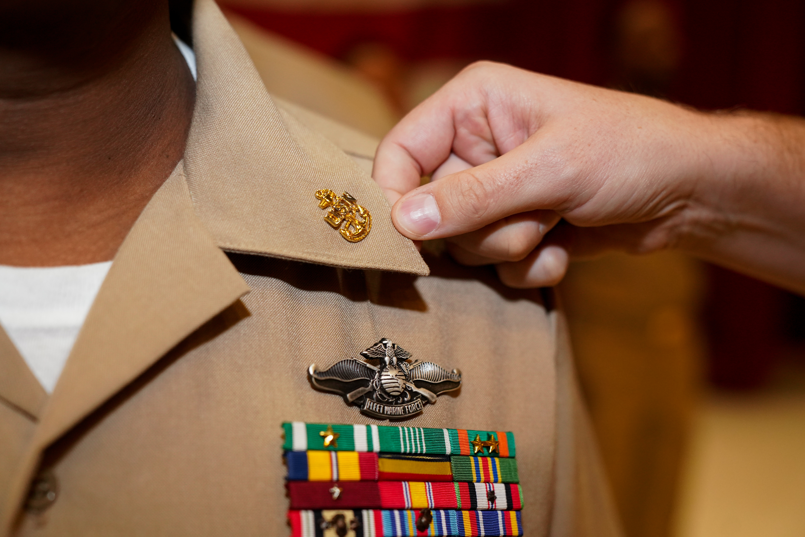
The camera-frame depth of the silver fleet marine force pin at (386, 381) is 0.271m.
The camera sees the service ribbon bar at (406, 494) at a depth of 0.269m.
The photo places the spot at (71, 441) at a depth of 0.238m.
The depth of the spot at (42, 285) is 0.266m.
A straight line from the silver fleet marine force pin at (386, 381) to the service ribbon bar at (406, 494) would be 0.040m long.
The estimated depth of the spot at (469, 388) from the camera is 0.297m.
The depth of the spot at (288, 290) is 0.275m.
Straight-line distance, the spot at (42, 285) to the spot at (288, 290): 0.084m.
